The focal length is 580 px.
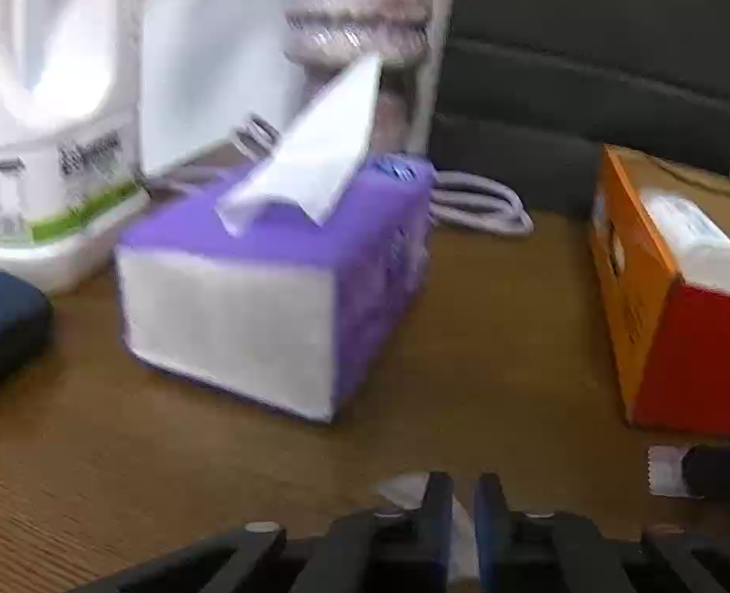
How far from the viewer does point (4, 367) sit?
9.08 inches

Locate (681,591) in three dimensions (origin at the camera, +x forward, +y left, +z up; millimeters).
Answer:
(65, -43, -41)

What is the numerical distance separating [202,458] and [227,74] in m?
0.549

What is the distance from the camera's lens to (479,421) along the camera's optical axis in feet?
0.752

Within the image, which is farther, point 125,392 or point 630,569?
point 125,392

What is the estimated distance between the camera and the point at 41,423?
0.215 metres

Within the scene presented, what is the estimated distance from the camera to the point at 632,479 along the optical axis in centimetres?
20.0

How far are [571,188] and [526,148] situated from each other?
5.0 cm

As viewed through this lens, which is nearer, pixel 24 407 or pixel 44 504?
pixel 44 504

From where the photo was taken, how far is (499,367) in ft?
0.863

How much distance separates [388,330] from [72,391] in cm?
14.8

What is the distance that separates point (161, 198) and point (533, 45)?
1.023ft

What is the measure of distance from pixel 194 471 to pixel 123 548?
0.135 feet

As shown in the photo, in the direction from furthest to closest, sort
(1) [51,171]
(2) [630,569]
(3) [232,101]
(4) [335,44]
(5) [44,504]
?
(3) [232,101]
(4) [335,44]
(1) [51,171]
(5) [44,504]
(2) [630,569]

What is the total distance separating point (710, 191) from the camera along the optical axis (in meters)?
0.369

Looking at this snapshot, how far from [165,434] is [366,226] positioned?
0.366 ft

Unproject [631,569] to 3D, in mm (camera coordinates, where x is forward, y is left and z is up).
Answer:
(77, -41, -43)

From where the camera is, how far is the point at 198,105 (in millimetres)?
669

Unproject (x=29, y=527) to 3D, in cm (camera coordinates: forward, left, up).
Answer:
(16.9, 12.2, -7.6)

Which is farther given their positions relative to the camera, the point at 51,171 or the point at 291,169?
the point at 51,171

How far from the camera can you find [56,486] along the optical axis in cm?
18.7

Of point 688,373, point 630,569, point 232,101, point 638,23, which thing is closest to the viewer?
point 630,569

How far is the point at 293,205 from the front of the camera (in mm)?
218
